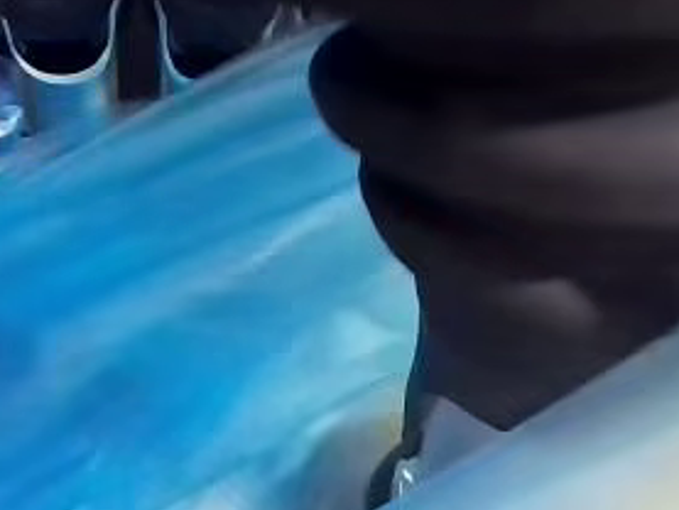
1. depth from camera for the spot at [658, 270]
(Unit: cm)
6.8 cm
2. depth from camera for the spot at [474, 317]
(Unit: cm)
8.0 cm
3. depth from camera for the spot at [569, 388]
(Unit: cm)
8.9 cm
